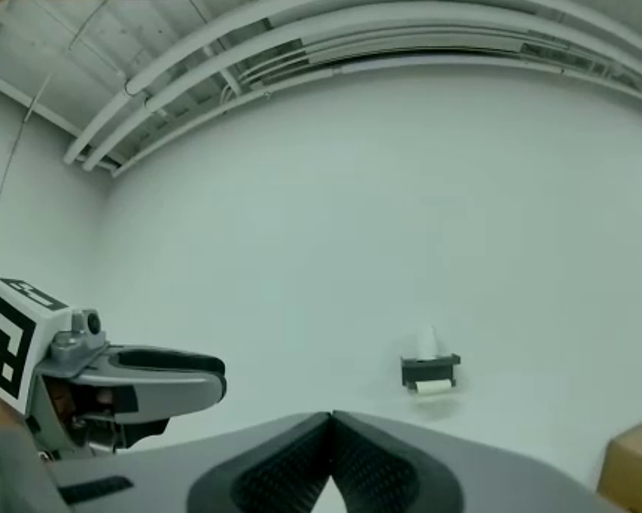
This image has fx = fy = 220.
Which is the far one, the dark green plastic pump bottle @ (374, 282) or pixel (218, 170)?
Dark green plastic pump bottle not visible
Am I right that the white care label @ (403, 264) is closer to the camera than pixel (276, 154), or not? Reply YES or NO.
Not in this picture
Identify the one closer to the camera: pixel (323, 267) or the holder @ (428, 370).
The holder @ (428, 370)
